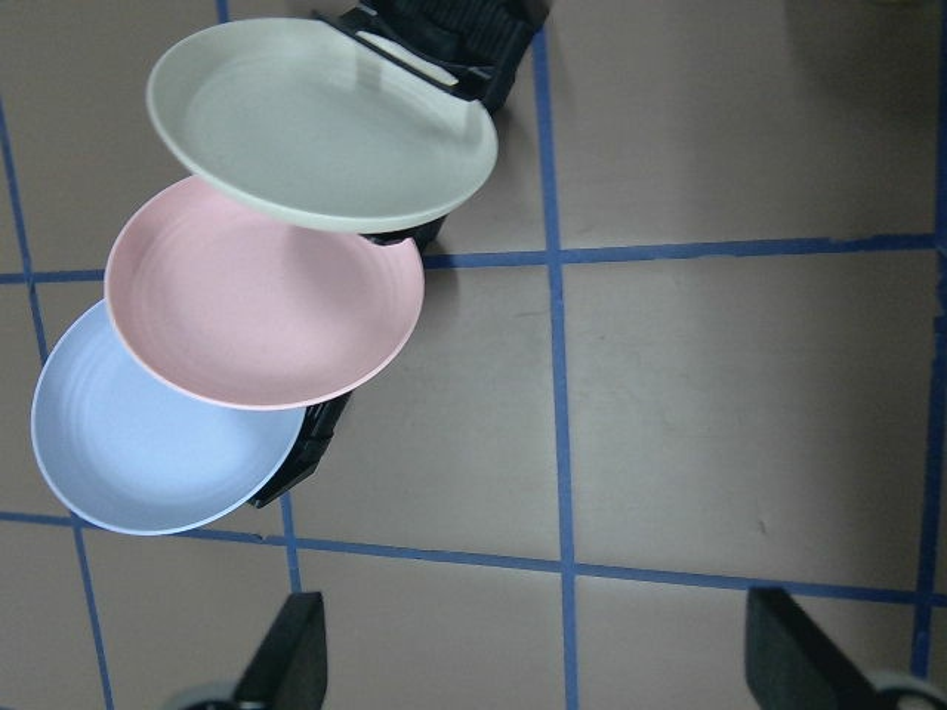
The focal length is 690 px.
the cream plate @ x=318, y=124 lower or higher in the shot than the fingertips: higher
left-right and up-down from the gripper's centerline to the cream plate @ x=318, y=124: left: 0.111 meters; up: 0.169 meters
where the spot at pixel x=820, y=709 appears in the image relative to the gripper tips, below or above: below
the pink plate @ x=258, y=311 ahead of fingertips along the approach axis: 0.307 meters
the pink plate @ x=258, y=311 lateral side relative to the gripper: left
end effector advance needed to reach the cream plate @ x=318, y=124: 0.278 meters
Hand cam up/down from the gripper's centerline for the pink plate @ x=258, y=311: up
